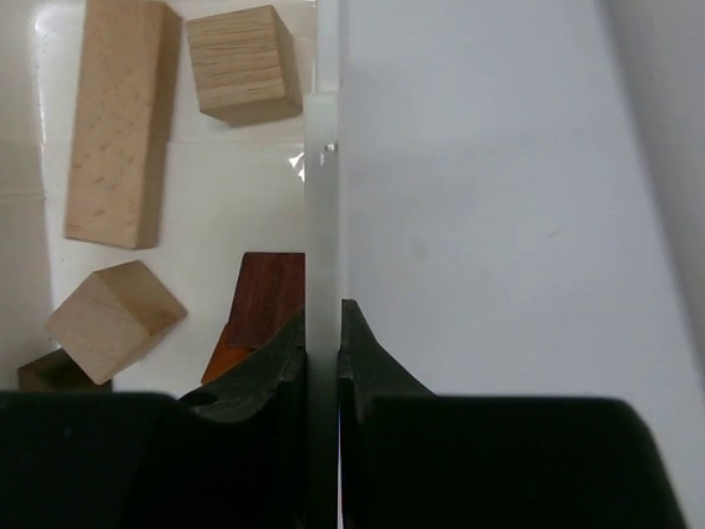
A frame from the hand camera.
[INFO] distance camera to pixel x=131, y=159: 0.212 m
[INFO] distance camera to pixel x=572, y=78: 0.408 m
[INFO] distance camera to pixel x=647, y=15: 0.392 m
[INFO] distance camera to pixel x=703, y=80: 0.370 m
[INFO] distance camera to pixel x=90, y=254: 0.238 m
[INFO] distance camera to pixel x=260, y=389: 0.081 m
